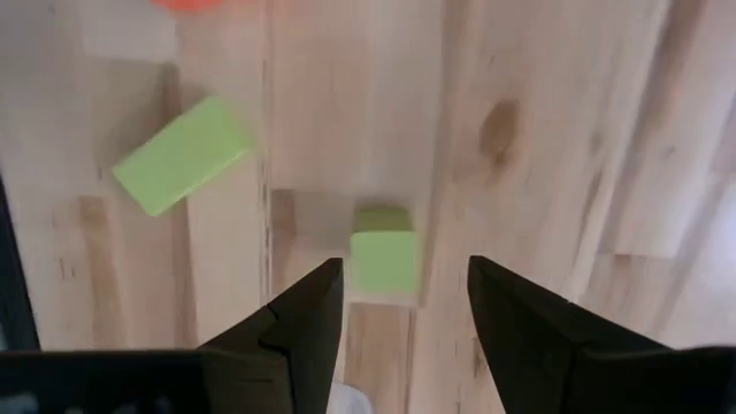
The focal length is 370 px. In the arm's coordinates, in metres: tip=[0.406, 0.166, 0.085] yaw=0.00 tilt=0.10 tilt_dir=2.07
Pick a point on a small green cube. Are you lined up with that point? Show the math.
Small green cube: at (385, 259)
Spot straight below the gripper: (404, 198)
Offset right in the picture ≈ -0.009 m
Offset up in the picture ≈ -0.022 m
Picture right, in the arm's axes = (cos(yaw), sin(yaw)) = (cos(0.00), sin(0.00)) = (1.000, 0.000)
Picture up, in the arm's axes = (-sin(yaw), cos(yaw)) = (0.000, 1.000)
Move = offset right × picture right + offset up × picture up = -0.009 × (1.000, 0.000) + (-0.022) × (0.000, 1.000) = (-0.009, -0.022) m
New position = tip + move = (0.406, 0.166) + (-0.009, -0.022) = (0.397, 0.144) m
Distance to move = √((-0.009)² + (-0.022)²) = 0.024 m
Lined up (within 0.02 m)? 0.024 ≥ 0.02, so no
